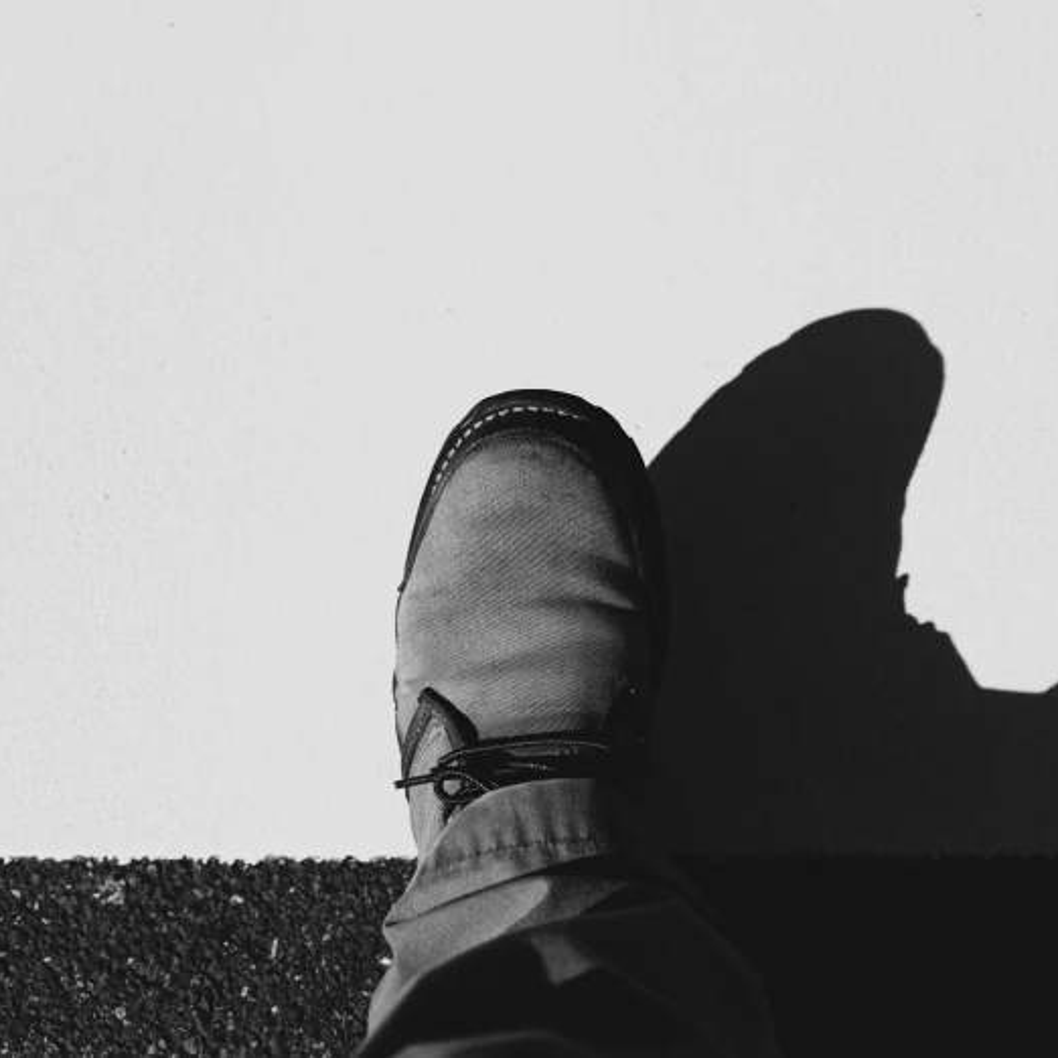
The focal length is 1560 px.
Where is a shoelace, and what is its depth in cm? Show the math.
Location: (505, 765)
Edge pixels: (396, 783), (625, 754)
Size in the image = √((625 − 396)² + (783 − 754)²) = 231 px
Physical size ≈ 9.2 cm
Depth = focal length × physical size / size in the image = 1560 × 9.2 / 231 = 62.1 cm
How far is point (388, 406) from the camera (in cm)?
68.7
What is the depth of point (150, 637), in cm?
67.9
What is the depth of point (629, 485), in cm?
66.0
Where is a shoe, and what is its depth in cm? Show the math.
Location: (527, 609)
Edge pixels: (426, 848), (564, 394)
Size in the image = √((564 − 426)² + (848 − 394)²) = 475 px
Physical size ≈ 19.8 cm
Depth = focal length × physical size / size in the image = 1560 × 19.8 / 475 = 65.0 cm
